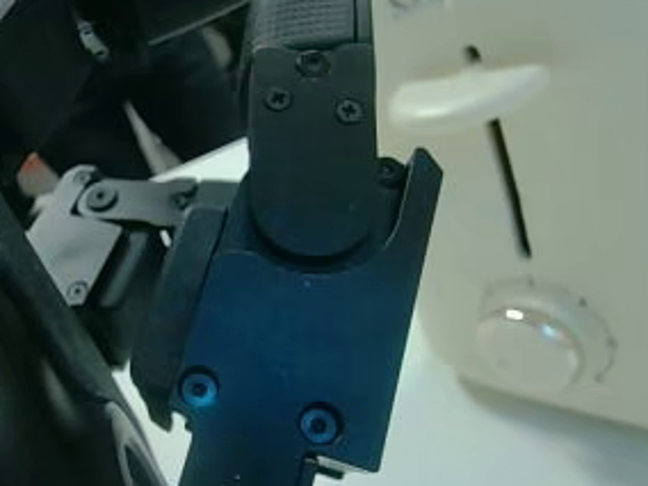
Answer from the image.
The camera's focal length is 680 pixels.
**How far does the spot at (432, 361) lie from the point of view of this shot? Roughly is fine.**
Roughly 12 in from the viewpoint.

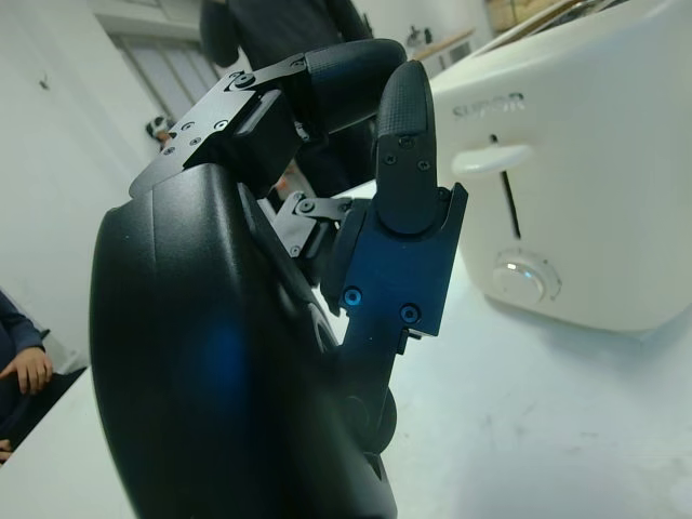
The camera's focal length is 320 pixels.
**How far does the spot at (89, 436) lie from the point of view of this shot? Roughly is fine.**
Roughly 13 in from the viewpoint.

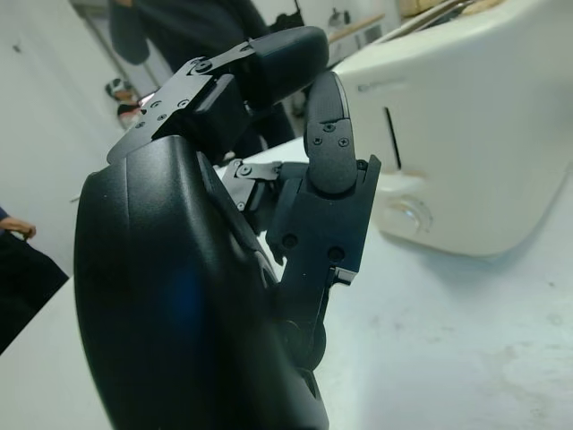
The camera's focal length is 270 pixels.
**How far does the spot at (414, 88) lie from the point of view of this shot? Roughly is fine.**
Roughly 6 in from the viewpoint.

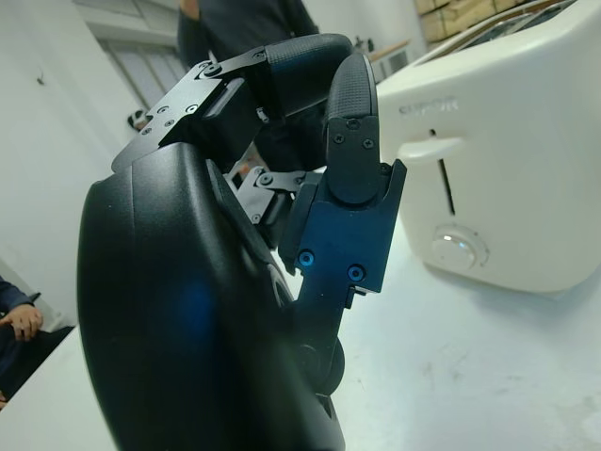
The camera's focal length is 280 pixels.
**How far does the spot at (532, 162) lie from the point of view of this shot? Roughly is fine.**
Roughly 6 in from the viewpoint.

